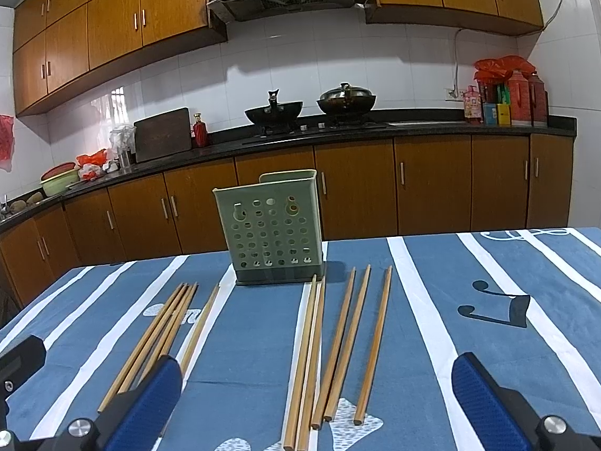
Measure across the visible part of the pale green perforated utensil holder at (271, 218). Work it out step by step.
Real size: about 13.0 cm
Edge pixels: (224, 231), (320, 224)
Size in pixels = sqrt((320 - 224)^2 + (231 - 224)^2) = 96 px
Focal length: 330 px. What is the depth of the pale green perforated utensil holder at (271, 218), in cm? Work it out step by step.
Depth = focal length * real size / size in pixels = 330 * 13.0 / 96 = 44.7 cm
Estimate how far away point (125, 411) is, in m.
0.072
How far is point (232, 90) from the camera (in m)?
1.790
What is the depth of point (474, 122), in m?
1.776
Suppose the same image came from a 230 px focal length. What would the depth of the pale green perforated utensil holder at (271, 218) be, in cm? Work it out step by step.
Depth = focal length * real size / size in pixels = 230 * 13.0 / 96 = 31.1 cm
